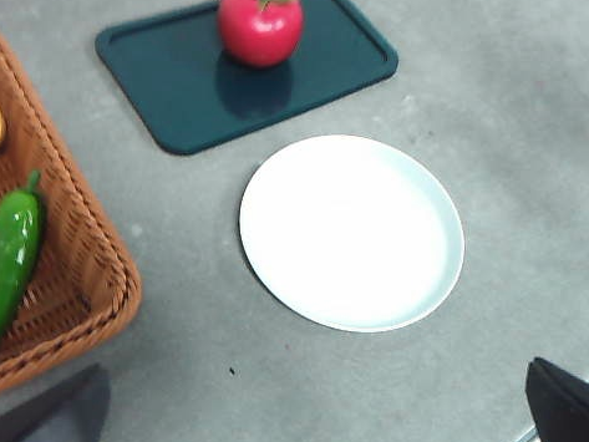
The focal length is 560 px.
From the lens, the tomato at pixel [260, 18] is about 50.7 centimetres away.
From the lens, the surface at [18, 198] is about 40.1 centimetres away.
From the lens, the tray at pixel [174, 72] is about 53.8 centimetres away.
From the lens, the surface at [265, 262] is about 44.5 centimetres away.
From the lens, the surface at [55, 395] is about 10.7 centimetres away.
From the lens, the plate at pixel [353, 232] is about 47.3 centimetres away.
